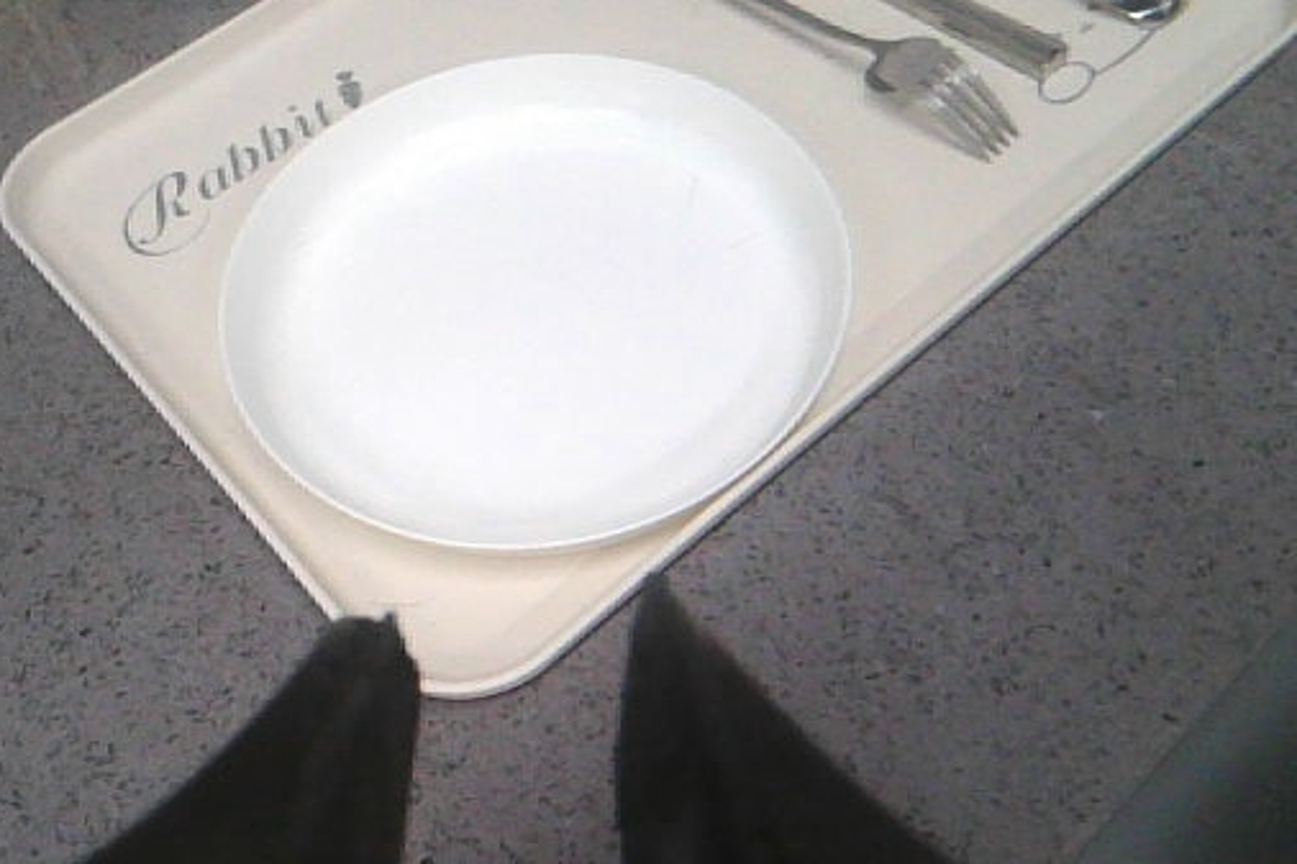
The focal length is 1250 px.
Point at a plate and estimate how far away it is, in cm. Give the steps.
Position in the image: (536, 301)
Endpoints: (224, 303), (847, 303)
Span in pixels = 847 - 224 = 623 px
True span ~ 18.1 cm
Depth = focal length * true span / span in pixels = 1250 * 18.1 / 623 = 36.3 cm
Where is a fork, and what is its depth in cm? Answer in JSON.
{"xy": [918, 70], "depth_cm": 41.6}
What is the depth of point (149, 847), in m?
0.078
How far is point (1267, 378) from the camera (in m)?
0.340
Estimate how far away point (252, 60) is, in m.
0.463
